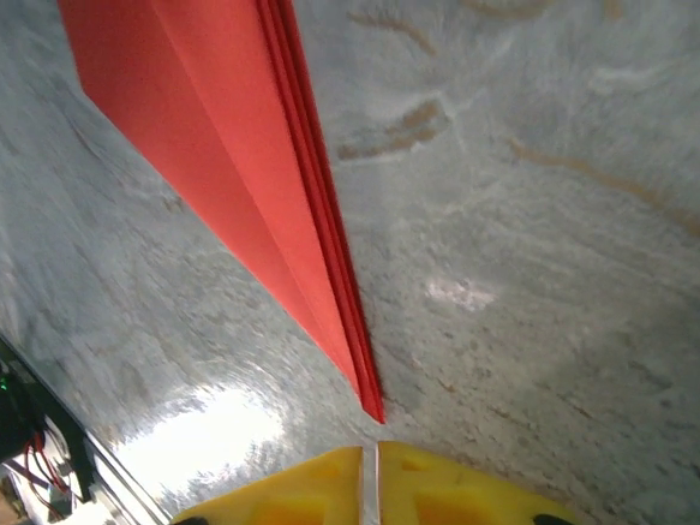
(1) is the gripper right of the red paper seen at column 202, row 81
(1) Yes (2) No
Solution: (1)
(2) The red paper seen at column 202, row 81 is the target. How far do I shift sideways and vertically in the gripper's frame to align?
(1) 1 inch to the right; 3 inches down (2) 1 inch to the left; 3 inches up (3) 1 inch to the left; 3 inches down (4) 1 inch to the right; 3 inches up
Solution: (2)
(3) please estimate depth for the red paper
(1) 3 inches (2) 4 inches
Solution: (2)
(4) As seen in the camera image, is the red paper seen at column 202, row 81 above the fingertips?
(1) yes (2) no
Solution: (1)
